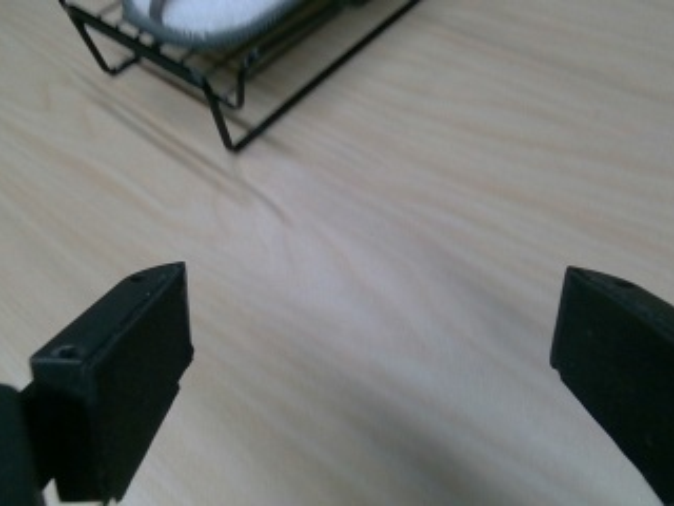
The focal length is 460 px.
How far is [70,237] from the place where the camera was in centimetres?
20.3

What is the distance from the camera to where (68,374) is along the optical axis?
0.198 ft

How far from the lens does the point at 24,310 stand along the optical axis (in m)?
0.185

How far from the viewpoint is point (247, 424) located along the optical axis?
15.6 centimetres

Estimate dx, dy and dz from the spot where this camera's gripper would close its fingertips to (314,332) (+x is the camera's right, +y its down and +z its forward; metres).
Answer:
(-0.014, 0.021, 0.060)

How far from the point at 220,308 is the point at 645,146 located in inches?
7.84

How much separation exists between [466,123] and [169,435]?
0.186 metres

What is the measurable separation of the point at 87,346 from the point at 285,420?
10.4 cm

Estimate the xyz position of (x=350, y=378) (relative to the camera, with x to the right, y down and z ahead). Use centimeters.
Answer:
(0.5, 4.4, 16.2)

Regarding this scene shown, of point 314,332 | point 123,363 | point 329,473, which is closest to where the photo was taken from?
point 123,363

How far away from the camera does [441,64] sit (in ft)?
0.802

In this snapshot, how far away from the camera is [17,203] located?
215 millimetres

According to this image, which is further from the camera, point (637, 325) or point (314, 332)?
point (314, 332)

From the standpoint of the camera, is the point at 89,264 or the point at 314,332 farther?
the point at 89,264

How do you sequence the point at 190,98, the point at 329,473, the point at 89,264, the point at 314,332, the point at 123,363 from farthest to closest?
the point at 190,98 → the point at 89,264 → the point at 314,332 → the point at 329,473 → the point at 123,363

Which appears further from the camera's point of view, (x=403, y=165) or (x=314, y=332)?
(x=403, y=165)

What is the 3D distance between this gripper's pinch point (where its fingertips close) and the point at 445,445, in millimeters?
72

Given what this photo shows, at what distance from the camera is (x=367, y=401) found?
0.518 ft

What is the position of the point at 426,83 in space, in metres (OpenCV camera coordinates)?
(0.046, -0.088, 0.238)

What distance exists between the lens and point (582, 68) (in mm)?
236

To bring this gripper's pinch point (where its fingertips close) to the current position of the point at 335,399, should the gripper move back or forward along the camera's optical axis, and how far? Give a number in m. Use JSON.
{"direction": "forward", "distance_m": 0.046}

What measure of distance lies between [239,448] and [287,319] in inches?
1.90

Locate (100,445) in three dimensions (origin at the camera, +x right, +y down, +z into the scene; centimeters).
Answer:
(-3.4, 2.7, 6.4)

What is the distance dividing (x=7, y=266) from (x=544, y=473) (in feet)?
0.742

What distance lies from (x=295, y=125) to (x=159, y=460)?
159 mm

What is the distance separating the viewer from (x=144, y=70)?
0.851 feet

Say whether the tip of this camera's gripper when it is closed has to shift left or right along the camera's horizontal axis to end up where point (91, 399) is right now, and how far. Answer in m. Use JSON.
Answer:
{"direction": "left", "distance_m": 0.040}
